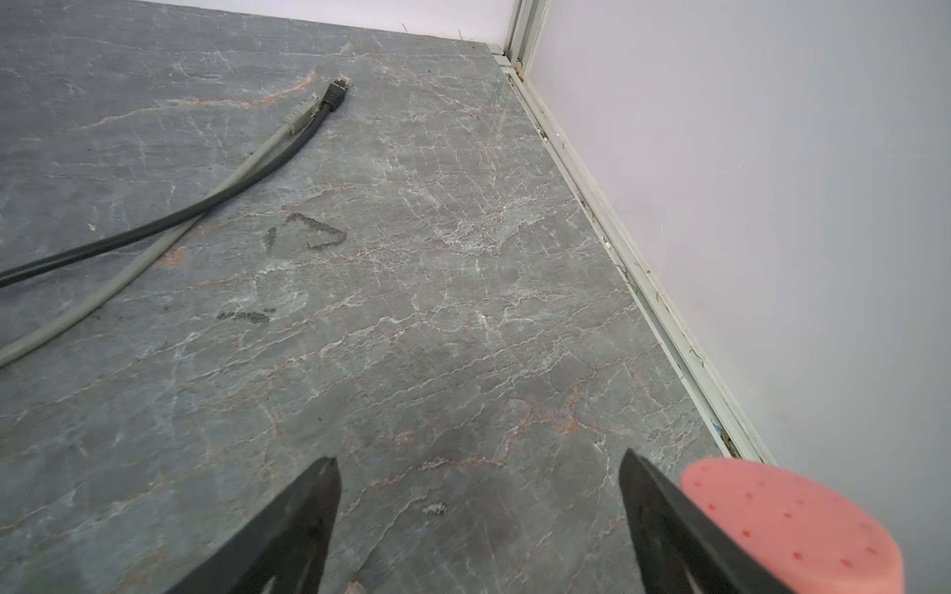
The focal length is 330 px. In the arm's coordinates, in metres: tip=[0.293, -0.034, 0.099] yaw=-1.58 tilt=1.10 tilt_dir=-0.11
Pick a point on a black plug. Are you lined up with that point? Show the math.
Black plug: pixel (335, 95)
Going straight down, the gripper lands at: (441, 503)
Error right in the picture ≈ -0.116 m
Error up in the picture ≈ 0.293 m
Picture right, in the arm's axes = (cos(yaw), sin(yaw)) = (cos(-1.58), sin(-1.58)) = (-0.009, -1.000)
Picture up, in the arm's axes = (-sin(yaw), cos(yaw)) = (1.000, -0.009)
Move = error right × picture right + error up × picture up = -0.116 × (-0.009, -1.000) + 0.293 × (1.000, -0.009) = (0.294, 0.113) m
Goal = tip + move = (0.293, -0.034) + (0.294, 0.113) = (0.587, 0.079) m
Length of the move = √(0.294² + 0.113²) = 0.315 m
Lined up (within 0.02 m)? 0.315 ≥ 0.02, so no
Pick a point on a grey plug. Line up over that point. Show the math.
Grey plug: pixel (298, 115)
Going straight down, the gripper lands at: (441, 503)
Error right in the picture ≈ -0.133 m
Error up in the picture ≈ 0.251 m
Picture right, in the arm's axes = (cos(yaw), sin(yaw)) = (cos(-1.58), sin(-1.58)) = (-0.009, -1.000)
Picture up, in the arm's axes = (-sin(yaw), cos(yaw)) = (1.000, -0.009)
Move = error right × picture right + error up × picture up = -0.133 × (-0.009, -1.000) + 0.251 × (1.000, -0.009) = (0.252, 0.131) m
Goal = tip + move = (0.293, -0.034) + (0.252, 0.131) = (0.545, 0.097) m
Length of the move = √(0.252² + 0.131²) = 0.284 m
Lined up to begin with (within 0.02 m)? 0.284 ≥ 0.02, so no
